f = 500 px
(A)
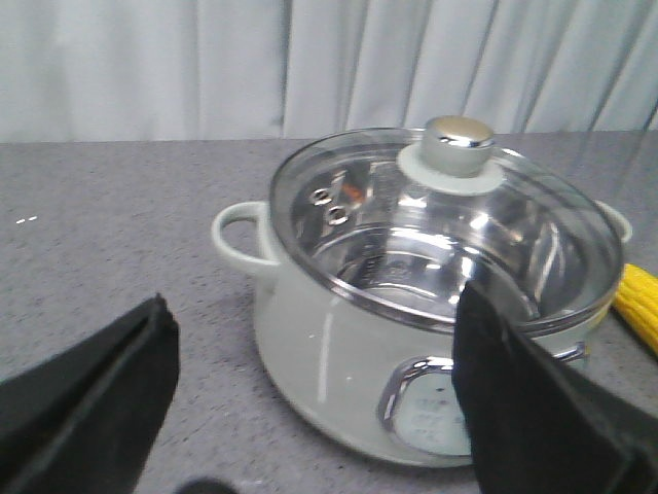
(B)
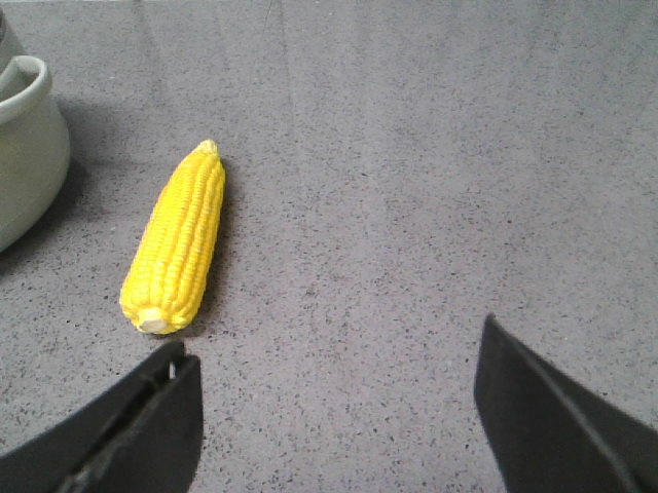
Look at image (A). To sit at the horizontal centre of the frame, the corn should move left.
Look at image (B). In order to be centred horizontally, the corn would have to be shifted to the right.
